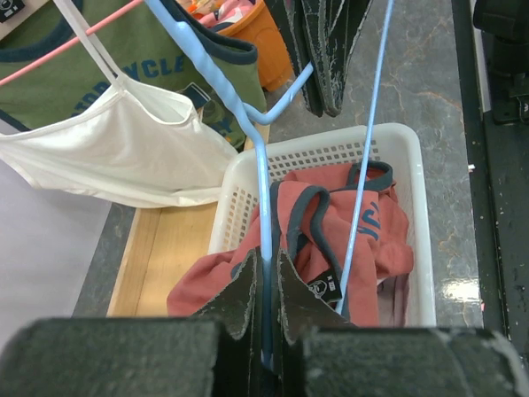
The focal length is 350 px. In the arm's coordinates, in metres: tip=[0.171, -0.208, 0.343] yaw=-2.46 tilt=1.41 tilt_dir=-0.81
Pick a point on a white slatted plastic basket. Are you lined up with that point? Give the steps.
White slatted plastic basket: at (396, 142)
Spot straight below the gripper: (400, 350)
Offset right in the image ≈ 0.051 m
Offset up in the image ≈ 0.223 m
Image right, in the arm's axes = (cos(yaw), sin(yaw)) = (cos(-2.46), sin(-2.46)) = (-0.777, -0.630)
Image up, in the arm's axes = (-sin(yaw), cos(yaw)) = (0.630, -0.777)
Move = offset right × image right + offset up × image up = 0.051 × (-0.777, -0.630) + 0.223 × (0.630, -0.777) = (0.101, -0.205) m
New position = tip + move = (0.171, -0.208) + (0.101, -0.205) = (0.272, -0.413) m
Distance to move = √(0.101² + (-0.205)²) = 0.229 m
Lined up (within 0.02 m)? 0.229 ≥ 0.02, so no
